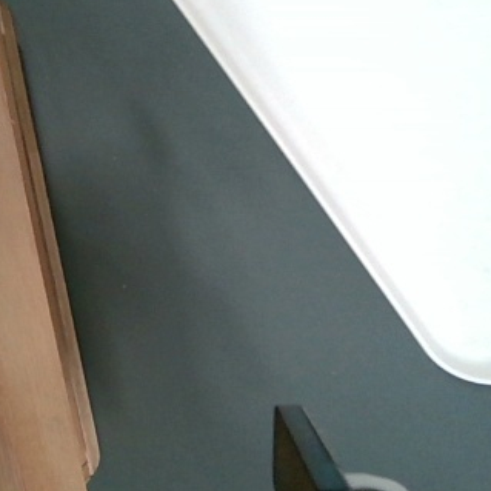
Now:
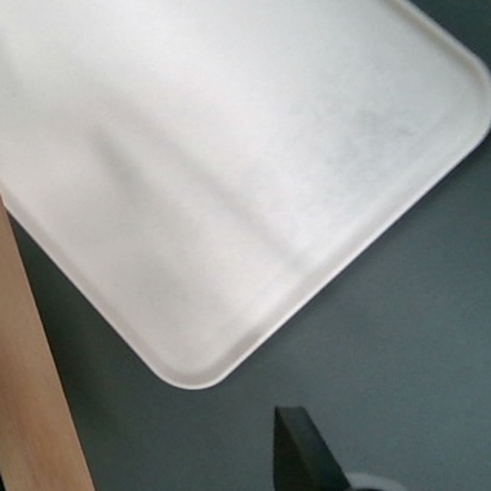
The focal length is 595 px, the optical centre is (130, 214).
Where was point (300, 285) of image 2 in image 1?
out of view
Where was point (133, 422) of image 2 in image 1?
[370, 398]
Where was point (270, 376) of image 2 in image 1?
out of view
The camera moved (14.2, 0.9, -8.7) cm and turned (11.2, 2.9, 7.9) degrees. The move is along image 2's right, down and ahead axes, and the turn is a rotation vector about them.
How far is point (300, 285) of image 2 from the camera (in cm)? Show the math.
Same point in image 1: out of view, so can't triangulate
Depth ≈ 36.9 cm
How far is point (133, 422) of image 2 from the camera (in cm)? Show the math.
Same point in image 1: (370, 398)
Lens distortion: small
Corrected for the turn = (370, 398) rotated by (-11.2, -2.9, -7.9) degrees = (385, 493)
Shift in x = 385 − 133 = 252 px
Pixels from centre = 385 − 130 = 255 px
Depth = (focal length × move right − pixels from centre × move ahead) ÷ shift = (595 × 14.2 − 255 × (-8.7)) ÷ 252 = (8449 − (-2218.5)) ÷ 252 = 10667.5 ÷ 252 = 42.3 cm
